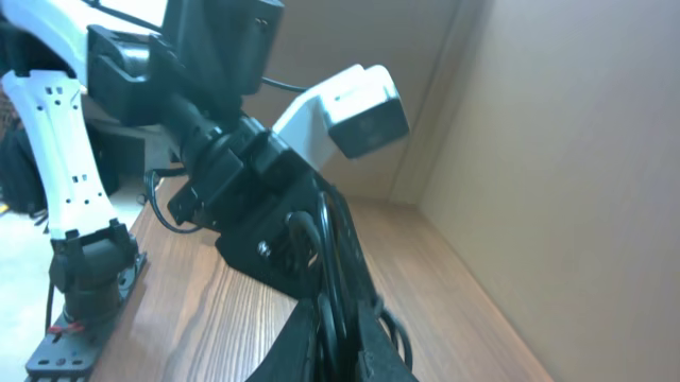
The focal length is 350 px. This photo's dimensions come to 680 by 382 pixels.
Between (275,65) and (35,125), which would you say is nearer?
(35,125)

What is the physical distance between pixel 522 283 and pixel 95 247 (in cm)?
77.0

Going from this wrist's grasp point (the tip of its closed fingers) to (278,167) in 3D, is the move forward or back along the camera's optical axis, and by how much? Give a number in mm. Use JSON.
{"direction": "forward", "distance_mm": 82}

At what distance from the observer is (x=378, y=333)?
7.2cm

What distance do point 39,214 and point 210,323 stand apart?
1986mm

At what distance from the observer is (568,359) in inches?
24.20

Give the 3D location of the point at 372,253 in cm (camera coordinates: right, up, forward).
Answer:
(8.9, -15.6, 85.6)

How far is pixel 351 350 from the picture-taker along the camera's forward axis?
3.25 inches

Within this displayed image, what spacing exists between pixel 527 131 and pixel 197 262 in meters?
0.75

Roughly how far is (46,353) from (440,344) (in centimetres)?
59.6

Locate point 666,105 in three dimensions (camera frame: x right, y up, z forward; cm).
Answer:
(49.8, 12.8, 51.6)

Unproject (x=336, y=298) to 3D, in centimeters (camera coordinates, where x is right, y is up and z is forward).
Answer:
(0.0, -2.7, 8.7)

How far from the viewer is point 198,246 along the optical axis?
71.3 centimetres

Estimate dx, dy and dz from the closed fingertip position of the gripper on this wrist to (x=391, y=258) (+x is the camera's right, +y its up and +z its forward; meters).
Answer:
(0.136, -0.134, 0.757)

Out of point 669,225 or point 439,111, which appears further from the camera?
point 439,111

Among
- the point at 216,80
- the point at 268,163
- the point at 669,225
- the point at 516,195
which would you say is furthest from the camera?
the point at 516,195

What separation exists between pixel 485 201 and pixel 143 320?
769 mm

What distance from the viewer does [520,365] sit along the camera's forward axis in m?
0.64

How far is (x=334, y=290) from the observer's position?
0.09m

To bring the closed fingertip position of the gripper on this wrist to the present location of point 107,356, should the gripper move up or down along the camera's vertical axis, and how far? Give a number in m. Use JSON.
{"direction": "down", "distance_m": 0.190}

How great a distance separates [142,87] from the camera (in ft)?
0.77

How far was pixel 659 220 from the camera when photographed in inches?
20.07

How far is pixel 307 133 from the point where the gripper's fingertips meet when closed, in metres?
0.17

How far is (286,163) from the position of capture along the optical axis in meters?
0.18

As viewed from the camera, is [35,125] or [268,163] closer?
[268,163]

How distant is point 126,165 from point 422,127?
6.721 feet

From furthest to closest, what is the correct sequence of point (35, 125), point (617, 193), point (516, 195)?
point (516, 195)
point (617, 193)
point (35, 125)
